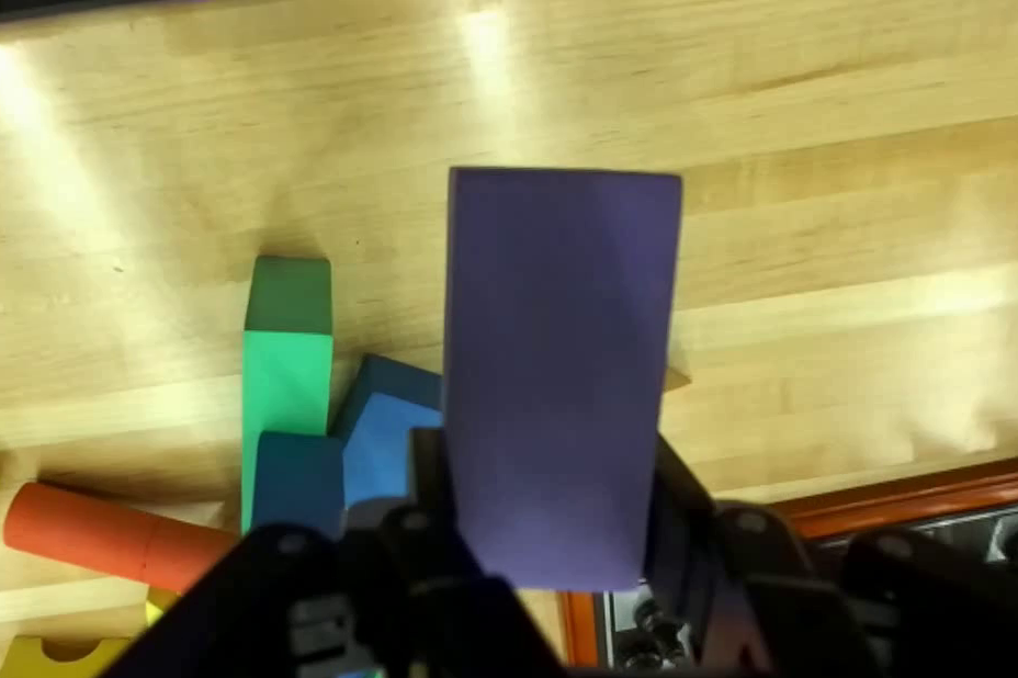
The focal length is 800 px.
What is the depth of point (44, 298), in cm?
39.1
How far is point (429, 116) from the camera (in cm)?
35.6
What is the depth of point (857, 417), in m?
0.467
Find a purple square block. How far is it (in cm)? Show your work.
Location: (561, 330)
Edge pixels: (553, 589), (566, 172)
Apparent size = sqrt((566 - 553)**2 + (589 - 172)**2) = 417 px
True size ~ 7.4 cm
Depth = focal length * true size / apparent size = 800 * 7.4 / 417 = 14.2 cm
